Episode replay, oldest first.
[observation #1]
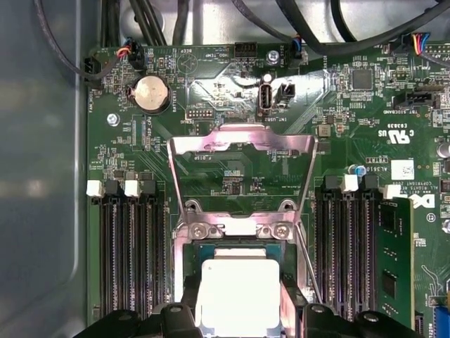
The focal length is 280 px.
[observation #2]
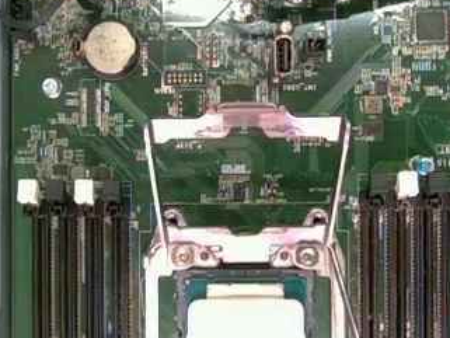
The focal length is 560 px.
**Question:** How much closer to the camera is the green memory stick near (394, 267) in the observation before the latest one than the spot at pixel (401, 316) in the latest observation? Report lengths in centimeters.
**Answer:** 7.0 centimeters

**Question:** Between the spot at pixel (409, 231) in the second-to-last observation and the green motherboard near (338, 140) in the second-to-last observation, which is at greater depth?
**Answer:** The green motherboard near (338, 140) in the second-to-last observation

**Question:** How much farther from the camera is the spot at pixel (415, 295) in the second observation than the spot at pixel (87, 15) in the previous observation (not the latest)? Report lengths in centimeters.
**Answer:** 4.1 centimeters

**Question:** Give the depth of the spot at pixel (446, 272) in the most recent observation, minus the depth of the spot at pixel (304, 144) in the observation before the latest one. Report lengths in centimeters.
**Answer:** 8.8 centimeters

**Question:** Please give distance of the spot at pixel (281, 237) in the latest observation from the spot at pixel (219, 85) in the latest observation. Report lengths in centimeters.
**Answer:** Approximately 6.2 centimeters

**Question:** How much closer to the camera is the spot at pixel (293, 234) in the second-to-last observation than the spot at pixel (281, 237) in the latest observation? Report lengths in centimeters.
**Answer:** 5.0 centimeters

